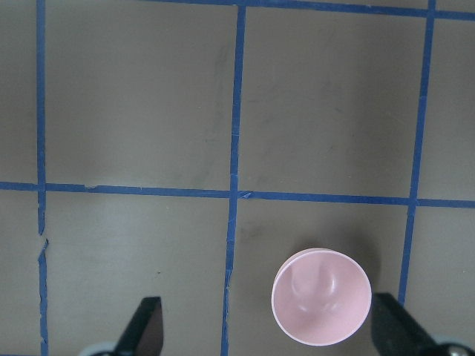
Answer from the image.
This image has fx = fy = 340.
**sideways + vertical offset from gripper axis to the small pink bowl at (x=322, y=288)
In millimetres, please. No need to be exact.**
97 to the right; 119 down

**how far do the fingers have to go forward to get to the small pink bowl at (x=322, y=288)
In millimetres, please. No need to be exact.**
289

